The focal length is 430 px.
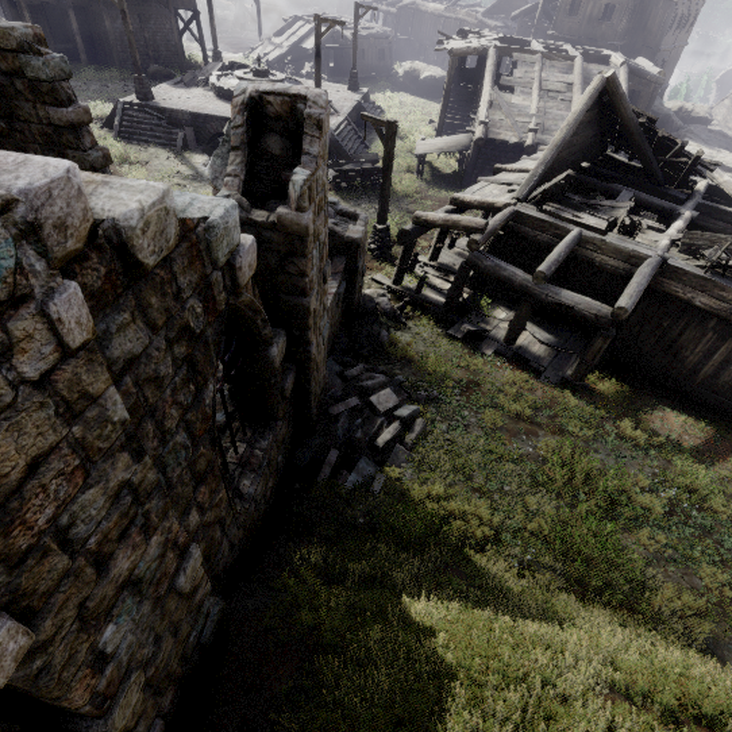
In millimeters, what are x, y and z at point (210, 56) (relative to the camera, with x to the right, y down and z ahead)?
(-16069, -31983, 47507)

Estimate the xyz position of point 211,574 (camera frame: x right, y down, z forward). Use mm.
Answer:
(-1929, 2631, 5345)

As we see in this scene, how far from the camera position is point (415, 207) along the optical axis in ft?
71.3

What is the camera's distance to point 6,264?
174cm

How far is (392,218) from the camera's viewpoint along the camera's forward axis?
20.6 m

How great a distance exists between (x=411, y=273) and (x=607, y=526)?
389 inches

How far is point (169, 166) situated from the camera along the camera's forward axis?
23096mm

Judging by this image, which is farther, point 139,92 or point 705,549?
point 139,92

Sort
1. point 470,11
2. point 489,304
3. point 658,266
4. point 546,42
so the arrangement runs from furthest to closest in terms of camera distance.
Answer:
point 470,11, point 546,42, point 489,304, point 658,266

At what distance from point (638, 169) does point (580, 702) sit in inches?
835

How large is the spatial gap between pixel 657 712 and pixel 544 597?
2114 millimetres

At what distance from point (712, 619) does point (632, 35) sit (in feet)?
127

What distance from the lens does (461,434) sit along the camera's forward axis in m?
10.0

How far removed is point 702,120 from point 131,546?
5377 centimetres

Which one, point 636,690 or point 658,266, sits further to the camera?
point 658,266

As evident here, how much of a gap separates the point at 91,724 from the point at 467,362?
11.3 meters

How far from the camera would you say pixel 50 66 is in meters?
10.4

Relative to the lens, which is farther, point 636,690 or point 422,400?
point 422,400

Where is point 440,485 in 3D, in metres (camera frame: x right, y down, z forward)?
(1.50, 2.40, 8.42)

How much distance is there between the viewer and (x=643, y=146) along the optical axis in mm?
15765

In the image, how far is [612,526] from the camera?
7.95 m

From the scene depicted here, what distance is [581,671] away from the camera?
394cm

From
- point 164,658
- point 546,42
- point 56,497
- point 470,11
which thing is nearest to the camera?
point 56,497
